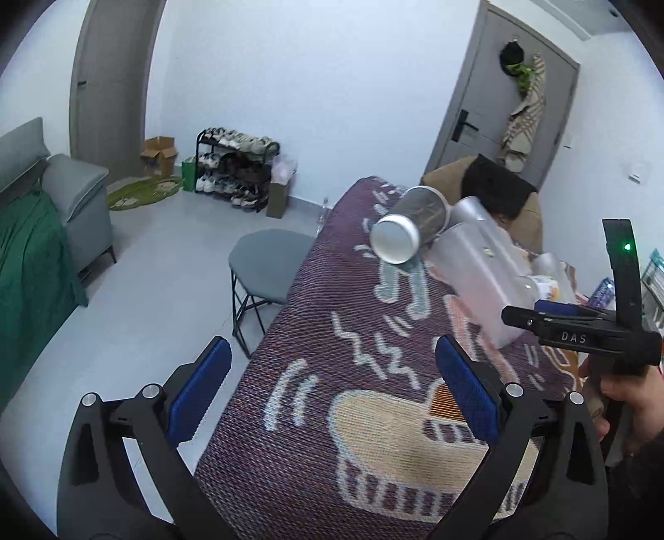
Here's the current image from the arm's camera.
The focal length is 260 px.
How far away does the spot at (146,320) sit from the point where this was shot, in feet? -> 3.1 ft
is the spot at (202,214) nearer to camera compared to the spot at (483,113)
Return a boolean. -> false
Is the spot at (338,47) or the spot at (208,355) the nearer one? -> the spot at (208,355)
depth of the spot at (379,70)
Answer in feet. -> 4.2 ft
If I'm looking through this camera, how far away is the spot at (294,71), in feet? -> 4.5 ft
